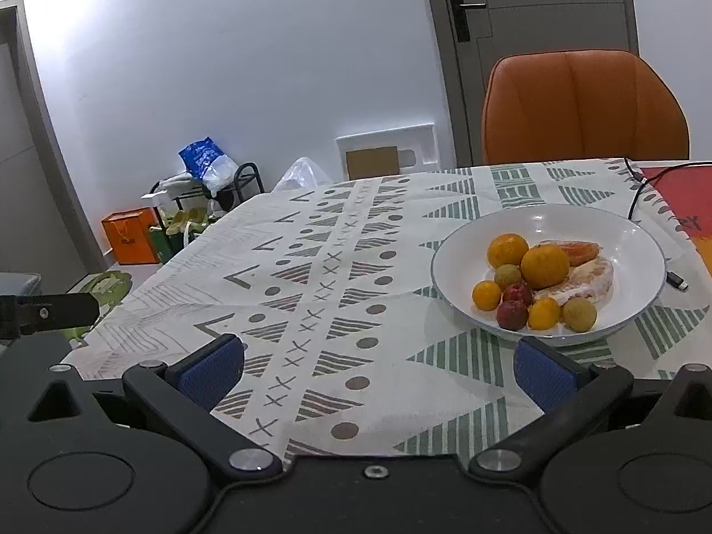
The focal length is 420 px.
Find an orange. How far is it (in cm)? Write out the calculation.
Pixel: (507, 250)
Edge pixels: (487, 252), (528, 247)
Apparent size = sqrt((528 - 487)^2 + (252 - 247)^2) = 41 px
Physical size ≈ 3.9 cm
Distance from the camera = focal length * physical size / apparent size = 420 * 3.9 / 41 = 40.0 cm
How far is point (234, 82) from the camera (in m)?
1.937
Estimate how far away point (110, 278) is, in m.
2.379
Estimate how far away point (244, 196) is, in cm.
212.9
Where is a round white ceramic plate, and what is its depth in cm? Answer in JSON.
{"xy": [460, 265], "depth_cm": 38.7}
